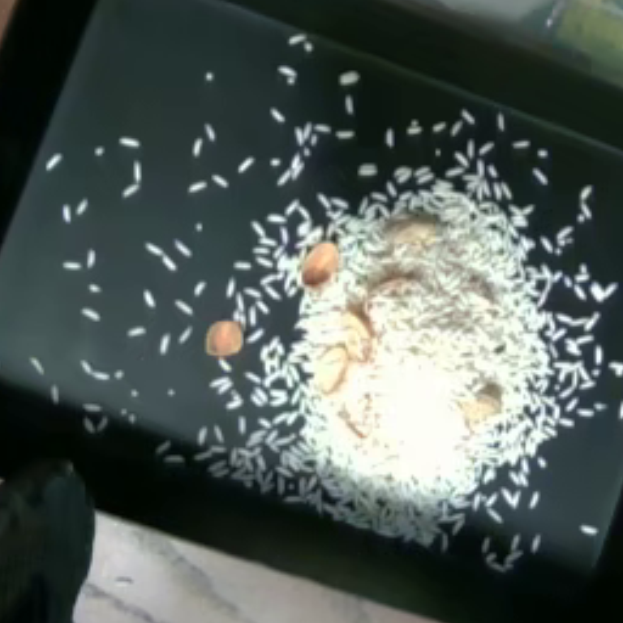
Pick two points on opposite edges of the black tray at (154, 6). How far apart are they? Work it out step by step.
Physical size ≈ 19.3 cm
Edges: (248, 556), (429, 13)
Size in the image = sqrt((429 - 248)^2 + (556 - 13)^2) = 572 px
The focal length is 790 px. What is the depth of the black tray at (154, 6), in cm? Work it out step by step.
Depth = focal length * physical size / size in the image = 790 * 19.3 / 572 = 26.7 cm
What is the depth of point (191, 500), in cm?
27.8
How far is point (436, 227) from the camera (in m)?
0.29
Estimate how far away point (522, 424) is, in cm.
29.7
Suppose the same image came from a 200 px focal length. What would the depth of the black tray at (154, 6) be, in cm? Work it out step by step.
Depth = focal length * physical size / size in the image = 200 * 19.3 / 572 = 6.7 cm
